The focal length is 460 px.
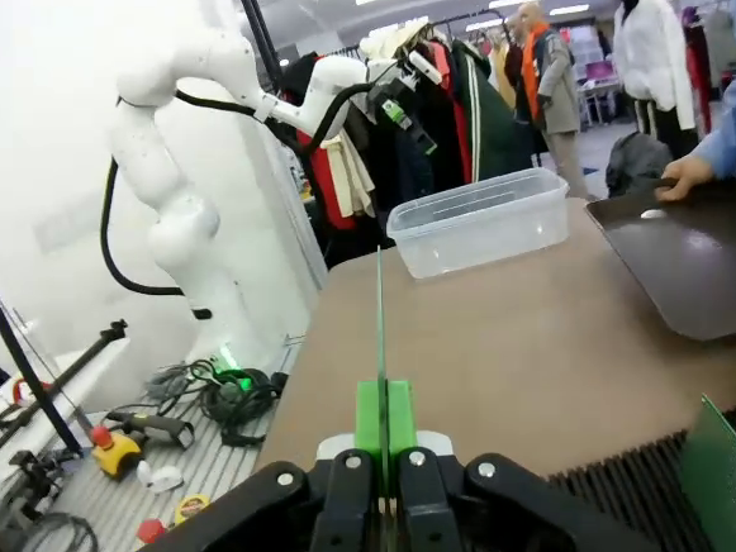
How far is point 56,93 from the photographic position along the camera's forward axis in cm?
176.6

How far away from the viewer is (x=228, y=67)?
32.13 inches

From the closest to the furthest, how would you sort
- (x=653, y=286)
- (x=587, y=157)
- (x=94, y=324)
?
(x=653, y=286) < (x=94, y=324) < (x=587, y=157)

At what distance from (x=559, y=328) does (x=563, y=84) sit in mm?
2942

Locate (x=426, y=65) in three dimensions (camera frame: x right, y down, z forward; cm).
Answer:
(10.5, -38.7, 77.3)

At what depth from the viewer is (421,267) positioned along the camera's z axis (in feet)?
2.616

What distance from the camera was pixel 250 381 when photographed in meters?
0.912

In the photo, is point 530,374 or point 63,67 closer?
point 530,374

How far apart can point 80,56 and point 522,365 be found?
2283 millimetres

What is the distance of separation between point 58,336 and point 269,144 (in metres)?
1.669

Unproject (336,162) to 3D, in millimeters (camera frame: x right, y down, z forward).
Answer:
(-144, -511, 2015)

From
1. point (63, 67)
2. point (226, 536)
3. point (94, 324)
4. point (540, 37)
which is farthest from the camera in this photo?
point (540, 37)

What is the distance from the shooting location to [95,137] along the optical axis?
1.841 m

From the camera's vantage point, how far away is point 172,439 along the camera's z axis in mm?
775

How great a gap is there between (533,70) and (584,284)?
2.960 metres

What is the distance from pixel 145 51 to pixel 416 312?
72.5 centimetres

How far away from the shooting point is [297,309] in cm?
214.6

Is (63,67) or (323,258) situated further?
(323,258)

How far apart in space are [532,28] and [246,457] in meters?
3.360

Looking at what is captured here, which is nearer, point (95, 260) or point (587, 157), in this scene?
point (95, 260)

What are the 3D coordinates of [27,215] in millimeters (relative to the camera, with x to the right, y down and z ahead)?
(-1877, -333, 2003)

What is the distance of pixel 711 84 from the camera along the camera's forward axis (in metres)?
2.497

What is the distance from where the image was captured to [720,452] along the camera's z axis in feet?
0.683
